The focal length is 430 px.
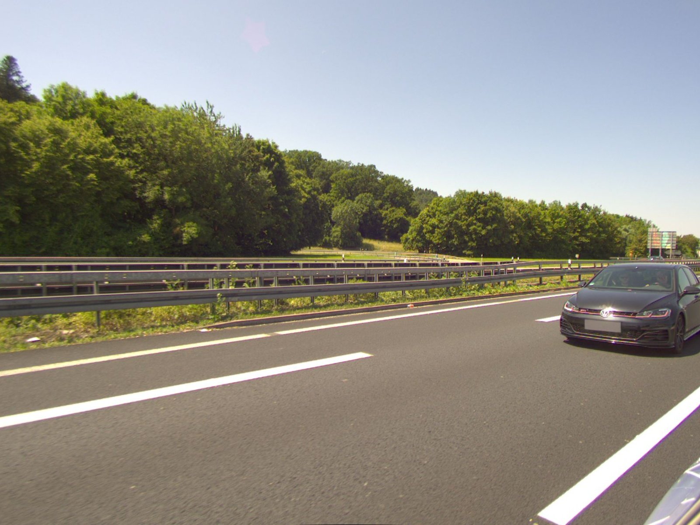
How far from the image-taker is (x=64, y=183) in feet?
103

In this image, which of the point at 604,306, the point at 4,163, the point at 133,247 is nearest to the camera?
the point at 604,306

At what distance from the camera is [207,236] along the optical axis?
39302mm

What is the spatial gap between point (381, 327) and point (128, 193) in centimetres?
3668

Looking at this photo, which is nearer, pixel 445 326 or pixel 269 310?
pixel 445 326

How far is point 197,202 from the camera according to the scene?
42.3m

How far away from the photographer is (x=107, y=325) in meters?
9.36

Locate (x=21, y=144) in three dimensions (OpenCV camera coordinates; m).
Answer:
(-22.93, -7.93, 30.30)

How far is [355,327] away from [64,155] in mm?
32277

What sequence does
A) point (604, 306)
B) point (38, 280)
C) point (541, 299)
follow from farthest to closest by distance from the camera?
point (541, 299), point (38, 280), point (604, 306)

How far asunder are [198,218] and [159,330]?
32.4 metres

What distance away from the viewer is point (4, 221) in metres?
29.3

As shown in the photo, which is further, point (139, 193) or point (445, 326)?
point (139, 193)

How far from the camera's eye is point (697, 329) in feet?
25.4

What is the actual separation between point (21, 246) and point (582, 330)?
113ft

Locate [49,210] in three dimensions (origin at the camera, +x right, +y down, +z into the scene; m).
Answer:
(-21.73, -3.60, 31.40)

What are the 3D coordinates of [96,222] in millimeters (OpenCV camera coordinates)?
(-19417, -2926, 33357)

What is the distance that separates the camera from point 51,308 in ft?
25.5

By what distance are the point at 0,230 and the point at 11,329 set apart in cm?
2566

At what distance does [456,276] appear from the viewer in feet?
60.2

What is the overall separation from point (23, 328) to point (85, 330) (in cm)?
113

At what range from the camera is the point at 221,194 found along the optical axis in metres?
40.3

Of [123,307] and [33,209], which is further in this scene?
[33,209]
